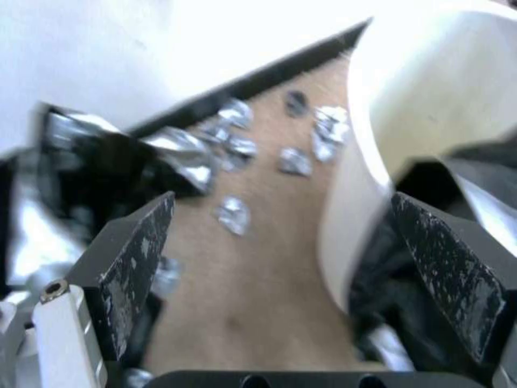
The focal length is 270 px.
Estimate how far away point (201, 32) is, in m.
0.434
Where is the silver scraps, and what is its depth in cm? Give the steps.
Position in the image: (234, 214)
Endpoints: (221, 205), (249, 225)
Size in the image = sqrt((249 - 221)**2 + (225 - 205)**2) = 34 px
Actual size ~ 6.0 cm
Depth = focal length * actual size / size in the image = 270 * 6.0 / 34 = 47.6 cm
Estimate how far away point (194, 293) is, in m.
0.436
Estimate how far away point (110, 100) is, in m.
0.433
